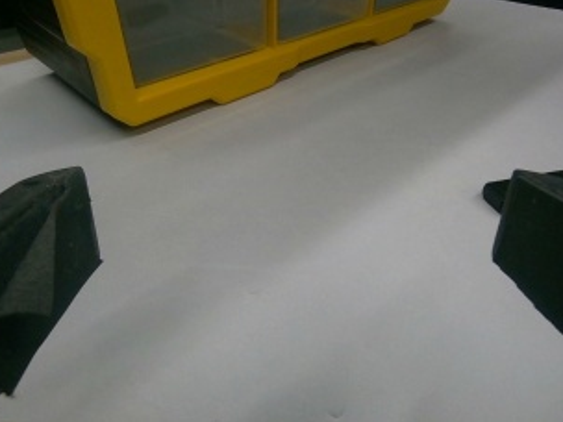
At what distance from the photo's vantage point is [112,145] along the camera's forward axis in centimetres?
24.7

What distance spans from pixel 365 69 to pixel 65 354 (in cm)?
30.6

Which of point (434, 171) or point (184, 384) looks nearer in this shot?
point (184, 384)

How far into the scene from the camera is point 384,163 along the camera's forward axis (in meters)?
0.237

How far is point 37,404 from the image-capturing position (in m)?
0.128

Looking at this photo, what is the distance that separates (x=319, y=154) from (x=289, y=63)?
0.110 m

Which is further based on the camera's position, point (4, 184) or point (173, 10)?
point (173, 10)

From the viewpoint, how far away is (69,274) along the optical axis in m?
0.077

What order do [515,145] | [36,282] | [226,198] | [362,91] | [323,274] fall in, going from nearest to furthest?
1. [36,282]
2. [323,274]
3. [226,198]
4. [515,145]
5. [362,91]

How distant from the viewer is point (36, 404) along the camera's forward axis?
12.8cm

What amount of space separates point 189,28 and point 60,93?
0.123 m

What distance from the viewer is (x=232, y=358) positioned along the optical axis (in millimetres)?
142

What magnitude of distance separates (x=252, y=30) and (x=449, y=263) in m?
0.211

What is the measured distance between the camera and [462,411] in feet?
0.424

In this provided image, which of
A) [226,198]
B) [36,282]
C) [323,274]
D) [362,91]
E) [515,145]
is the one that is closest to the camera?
[36,282]

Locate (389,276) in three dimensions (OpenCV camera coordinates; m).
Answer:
(0.046, 0.028, 0.172)

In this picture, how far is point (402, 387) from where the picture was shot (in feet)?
0.442

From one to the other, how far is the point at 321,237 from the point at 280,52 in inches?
6.94

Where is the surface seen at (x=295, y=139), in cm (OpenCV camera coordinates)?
(0.9, -4.5, 25.6)

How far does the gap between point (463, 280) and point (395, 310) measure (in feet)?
0.118

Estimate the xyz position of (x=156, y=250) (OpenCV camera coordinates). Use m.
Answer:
(-0.056, 0.018, 0.181)

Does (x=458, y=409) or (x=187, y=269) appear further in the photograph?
(x=187, y=269)

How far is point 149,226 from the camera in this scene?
0.631ft
